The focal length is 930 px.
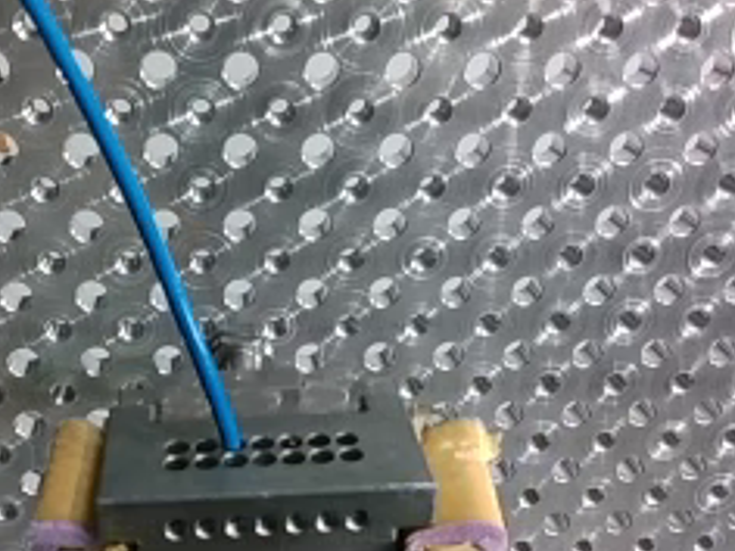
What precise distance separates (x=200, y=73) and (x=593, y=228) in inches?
4.44

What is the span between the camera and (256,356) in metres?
0.258

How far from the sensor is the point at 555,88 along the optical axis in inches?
9.66

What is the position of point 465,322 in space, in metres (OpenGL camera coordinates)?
(0.027, -0.013, -0.267)

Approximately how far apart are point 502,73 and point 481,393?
0.304 feet

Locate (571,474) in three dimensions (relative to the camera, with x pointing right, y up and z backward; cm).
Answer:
(6.2, -6.2, -29.6)

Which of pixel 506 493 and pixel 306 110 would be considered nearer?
pixel 306 110

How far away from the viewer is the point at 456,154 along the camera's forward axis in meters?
0.247

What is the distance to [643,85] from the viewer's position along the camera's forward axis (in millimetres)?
249

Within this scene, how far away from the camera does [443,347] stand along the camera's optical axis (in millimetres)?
270

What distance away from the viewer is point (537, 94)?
0.805 feet

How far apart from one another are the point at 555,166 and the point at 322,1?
2.95 inches

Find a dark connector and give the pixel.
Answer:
(256, 468)

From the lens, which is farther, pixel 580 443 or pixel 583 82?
pixel 580 443

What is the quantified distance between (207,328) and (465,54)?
98mm

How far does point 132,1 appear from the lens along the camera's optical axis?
0.219 metres

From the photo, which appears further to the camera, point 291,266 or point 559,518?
point 559,518

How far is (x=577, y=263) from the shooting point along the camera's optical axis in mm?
266
